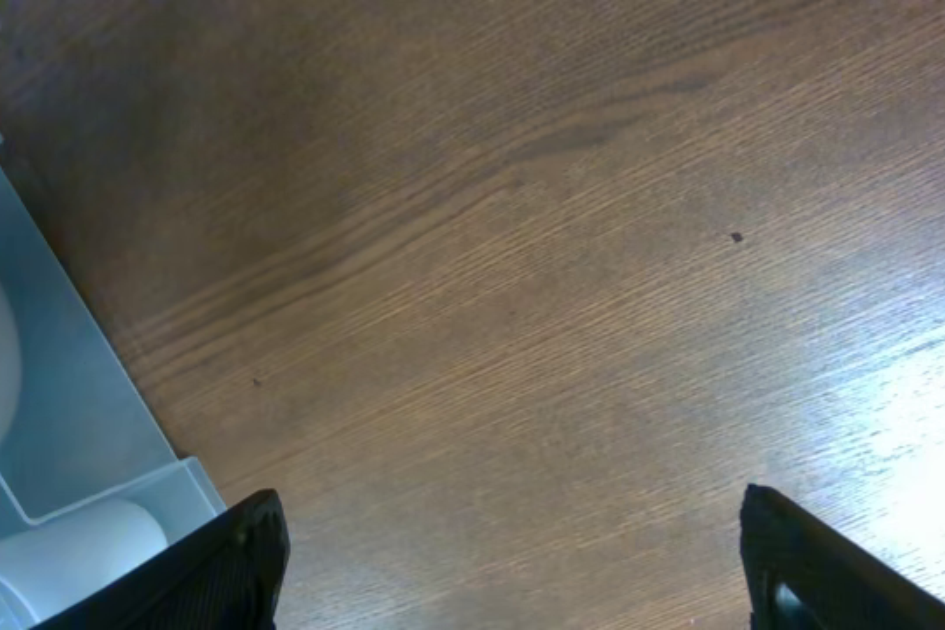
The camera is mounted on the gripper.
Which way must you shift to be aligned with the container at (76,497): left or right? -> Left.
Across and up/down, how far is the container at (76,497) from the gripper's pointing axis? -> 25.8 centimetres to the left, 17.2 centimetres down.
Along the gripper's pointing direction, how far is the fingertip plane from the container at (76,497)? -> About 18.9 centimetres.
